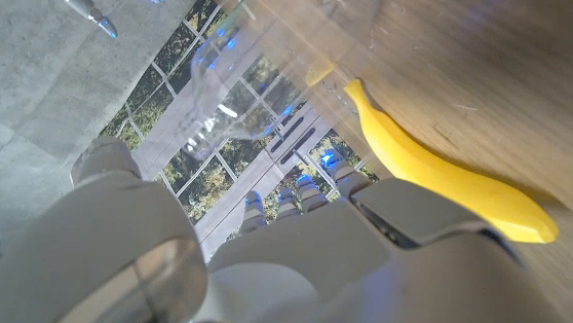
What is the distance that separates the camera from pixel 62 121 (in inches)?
32.37

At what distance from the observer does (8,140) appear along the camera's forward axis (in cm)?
75.7

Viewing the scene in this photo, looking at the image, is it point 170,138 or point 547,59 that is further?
point 170,138

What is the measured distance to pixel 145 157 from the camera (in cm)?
80.0

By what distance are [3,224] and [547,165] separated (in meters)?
1.617

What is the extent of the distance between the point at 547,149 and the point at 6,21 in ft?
3.356

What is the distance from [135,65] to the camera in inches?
33.85

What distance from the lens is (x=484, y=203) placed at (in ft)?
0.485

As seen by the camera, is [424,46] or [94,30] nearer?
[424,46]

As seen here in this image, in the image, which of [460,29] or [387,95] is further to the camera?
[387,95]

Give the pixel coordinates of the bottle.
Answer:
(259, 69)

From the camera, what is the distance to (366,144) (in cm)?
41.2

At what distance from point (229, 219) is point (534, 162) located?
2.040 feet

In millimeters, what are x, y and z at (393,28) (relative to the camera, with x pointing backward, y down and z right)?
(-137, -71, 62)

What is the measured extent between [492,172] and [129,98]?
107.5 centimetres

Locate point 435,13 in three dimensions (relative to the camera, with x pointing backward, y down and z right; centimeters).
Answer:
(-10.7, -6.1, 6.7)

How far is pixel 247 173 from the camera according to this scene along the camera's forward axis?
2.164ft

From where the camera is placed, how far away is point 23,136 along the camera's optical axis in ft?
2.540
